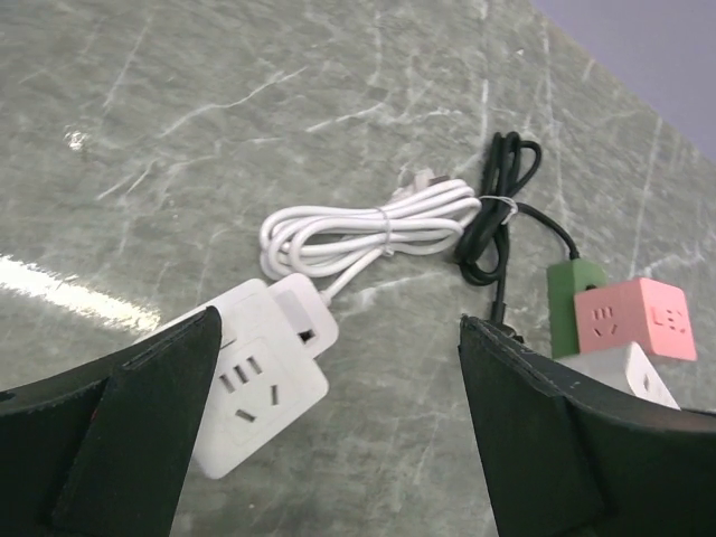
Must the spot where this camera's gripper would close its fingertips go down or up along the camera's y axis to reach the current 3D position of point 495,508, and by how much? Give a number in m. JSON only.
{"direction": "down", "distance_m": 0.043}

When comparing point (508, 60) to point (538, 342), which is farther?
point (508, 60)

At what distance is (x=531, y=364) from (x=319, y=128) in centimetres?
27.5

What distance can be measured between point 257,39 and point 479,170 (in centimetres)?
22.0

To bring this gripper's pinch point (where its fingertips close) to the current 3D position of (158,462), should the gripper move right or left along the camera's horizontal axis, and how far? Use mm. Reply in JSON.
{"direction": "left", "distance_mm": 41}

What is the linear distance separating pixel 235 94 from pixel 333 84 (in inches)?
3.31

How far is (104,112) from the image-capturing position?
0.259 m

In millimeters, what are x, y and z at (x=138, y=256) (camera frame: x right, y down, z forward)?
(-124, -8, 248)

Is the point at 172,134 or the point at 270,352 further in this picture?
the point at 172,134

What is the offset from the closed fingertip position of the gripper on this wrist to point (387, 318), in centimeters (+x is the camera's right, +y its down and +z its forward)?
(2.8, 1.6, 16.8)

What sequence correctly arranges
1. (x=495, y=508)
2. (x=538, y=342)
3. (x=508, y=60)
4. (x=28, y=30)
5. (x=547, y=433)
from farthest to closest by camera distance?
1. (x=508, y=60)
2. (x=538, y=342)
3. (x=28, y=30)
4. (x=495, y=508)
5. (x=547, y=433)

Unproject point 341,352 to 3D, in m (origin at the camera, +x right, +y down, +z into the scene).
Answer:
(-0.010, 0.055, 0.294)

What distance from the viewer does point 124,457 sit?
89 mm

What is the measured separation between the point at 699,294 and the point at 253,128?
579mm

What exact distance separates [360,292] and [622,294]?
0.676ft

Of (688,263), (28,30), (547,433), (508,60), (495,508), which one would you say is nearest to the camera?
(547,433)

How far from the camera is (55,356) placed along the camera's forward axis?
8.60 inches

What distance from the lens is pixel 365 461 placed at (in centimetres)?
28.2

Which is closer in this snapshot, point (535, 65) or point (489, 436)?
point (489, 436)

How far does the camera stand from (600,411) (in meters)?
0.071

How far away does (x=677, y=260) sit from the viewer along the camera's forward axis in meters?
0.545

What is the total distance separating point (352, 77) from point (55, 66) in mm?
208

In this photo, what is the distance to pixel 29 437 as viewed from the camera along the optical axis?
0.063 metres

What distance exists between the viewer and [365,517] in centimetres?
27.3

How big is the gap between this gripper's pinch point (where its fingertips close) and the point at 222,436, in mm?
62

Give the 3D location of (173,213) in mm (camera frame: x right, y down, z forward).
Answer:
(-110, -35, 264)

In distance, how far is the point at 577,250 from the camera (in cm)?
44.9
